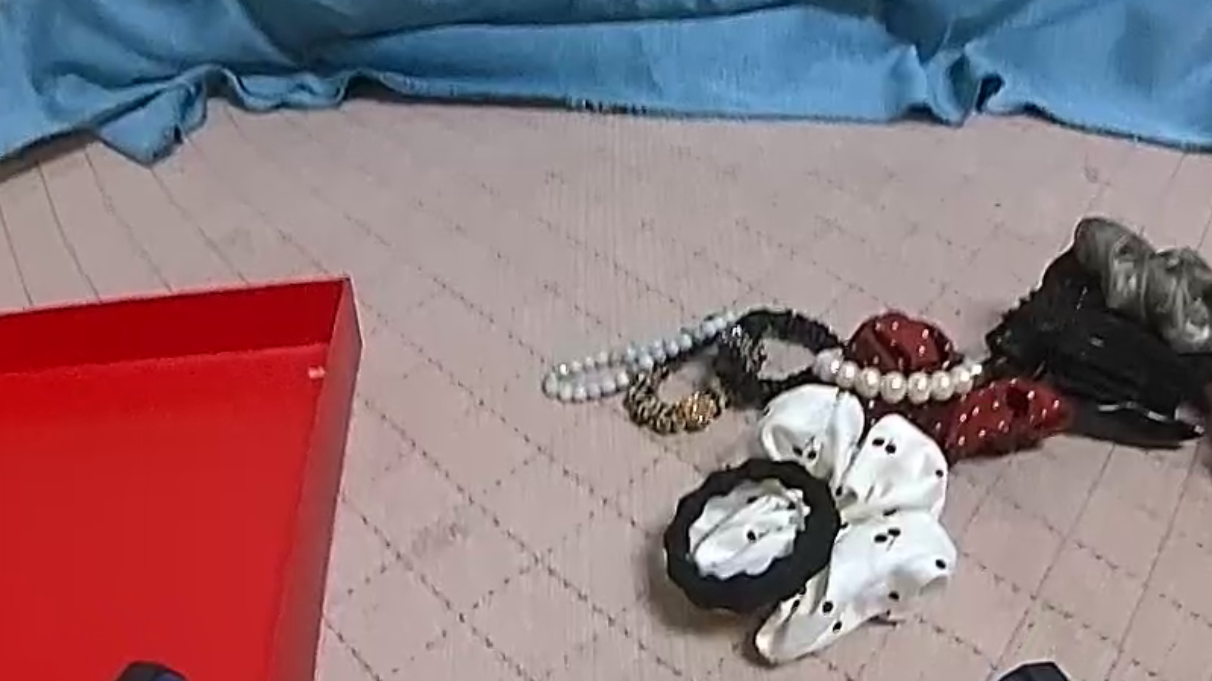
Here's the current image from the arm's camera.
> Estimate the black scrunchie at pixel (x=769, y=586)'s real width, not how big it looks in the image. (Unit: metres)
About 0.054 m.
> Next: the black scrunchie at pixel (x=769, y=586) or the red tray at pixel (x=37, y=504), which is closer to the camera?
The black scrunchie.
